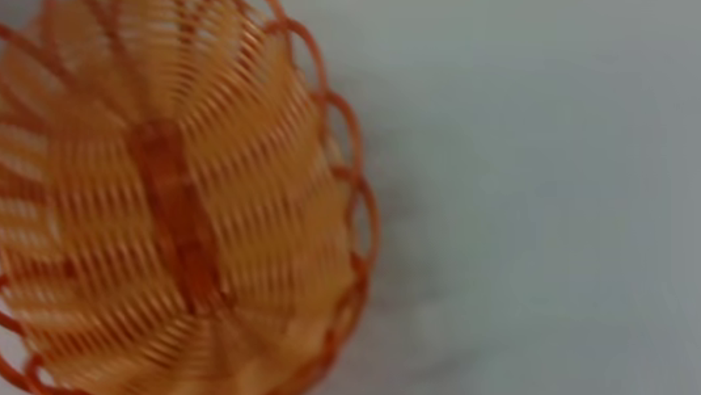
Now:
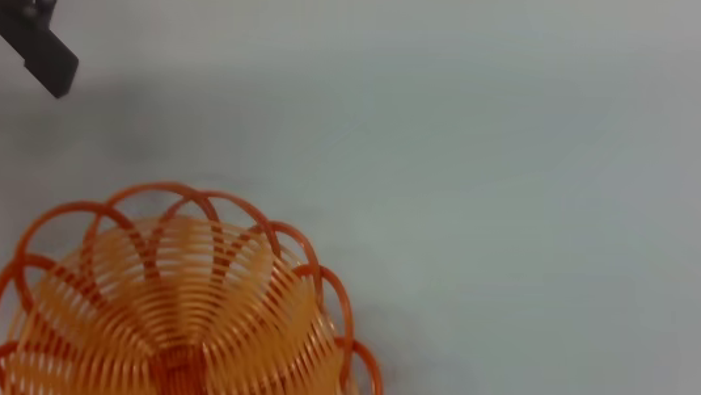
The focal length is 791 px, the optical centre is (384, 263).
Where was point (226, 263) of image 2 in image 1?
[191, 29]
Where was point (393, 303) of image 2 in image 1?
[372, 72]
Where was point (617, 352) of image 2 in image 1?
[601, 108]
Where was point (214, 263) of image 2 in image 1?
[179, 30]
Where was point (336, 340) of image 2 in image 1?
[311, 96]
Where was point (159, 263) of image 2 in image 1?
[122, 33]
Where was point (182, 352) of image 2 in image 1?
[158, 127]
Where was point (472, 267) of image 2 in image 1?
[452, 31]
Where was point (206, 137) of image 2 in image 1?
out of view
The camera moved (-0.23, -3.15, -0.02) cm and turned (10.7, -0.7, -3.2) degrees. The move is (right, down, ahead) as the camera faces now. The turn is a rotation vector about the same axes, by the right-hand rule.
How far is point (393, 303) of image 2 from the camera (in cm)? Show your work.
Match in image 1: (372, 72)
Lens distortion: small
With the camera's turn undone = (372, 72) rotated by (-10.7, 0.7, 3.2) degrees = (388, 223)
Disparity in y = 223 − 303 = -80 px
Pixels from centre = 223 − 263 = -40 px
Depth = (focal length × move down − pixels from centre × move ahead) ÷ disparity = (791 × (-3.15) − (-40) × (-0.02)) ÷ (-80) = (-2491.65 − 0.8) ÷ (-80) = -2492.45 ÷ (-80) = 31.2 cm
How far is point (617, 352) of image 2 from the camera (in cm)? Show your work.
Match in image 1: (601, 108)
Lens distortion: small
With the camera's turn undone = (601, 108) rotated by (-10.7, 0.7, 3.2) degrees = (612, 270)
Disparity in y = 270 − 352 = -82 px
Pixels from centre = 270 − 263 = 7 px
Depth = (focal length × move down − pixels from centre × move ahead) ÷ disparity = (791 × (-3.15) − 7 × (-0.02)) ÷ (-82) = (-2491.65 − (-0.14)) ÷ (-82) = -2491.51 ÷ (-82) = 30.4 cm
